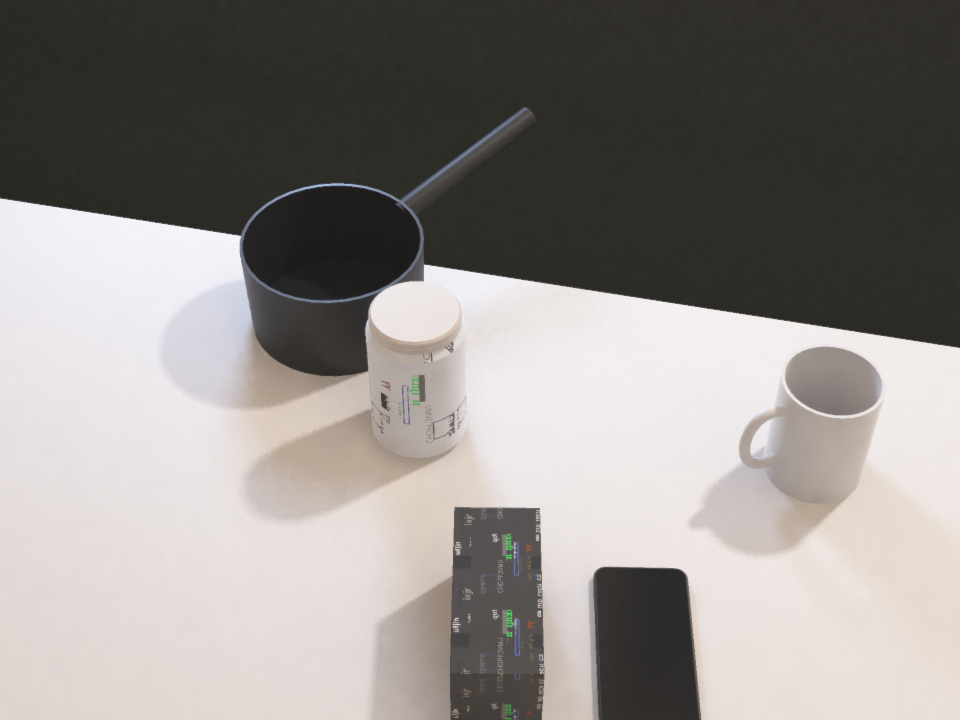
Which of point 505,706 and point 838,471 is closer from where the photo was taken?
point 505,706

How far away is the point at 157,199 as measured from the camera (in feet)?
6.242

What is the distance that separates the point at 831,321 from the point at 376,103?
24.22 inches

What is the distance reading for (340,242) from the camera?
4.742 feet

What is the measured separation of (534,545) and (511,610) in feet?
0.204

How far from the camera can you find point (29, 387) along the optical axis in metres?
1.336

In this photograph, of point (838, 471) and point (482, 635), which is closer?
point (482, 635)

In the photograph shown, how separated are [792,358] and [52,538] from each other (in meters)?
0.637

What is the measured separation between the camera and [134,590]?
1175 mm

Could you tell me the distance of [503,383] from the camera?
1.342 meters

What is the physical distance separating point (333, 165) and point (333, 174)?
0.014 metres

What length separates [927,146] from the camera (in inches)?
62.33

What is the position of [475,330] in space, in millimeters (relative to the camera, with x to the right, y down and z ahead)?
(-4, -28, 1392)

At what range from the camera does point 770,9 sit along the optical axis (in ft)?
4.961

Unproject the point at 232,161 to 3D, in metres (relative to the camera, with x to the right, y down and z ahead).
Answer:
(-0.312, -0.250, 1.827)

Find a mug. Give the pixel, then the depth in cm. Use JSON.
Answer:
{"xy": [814, 439], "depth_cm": 118.9}

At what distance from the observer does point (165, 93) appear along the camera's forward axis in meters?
1.775

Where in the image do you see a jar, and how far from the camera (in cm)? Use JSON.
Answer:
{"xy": [417, 369], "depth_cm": 119.1}
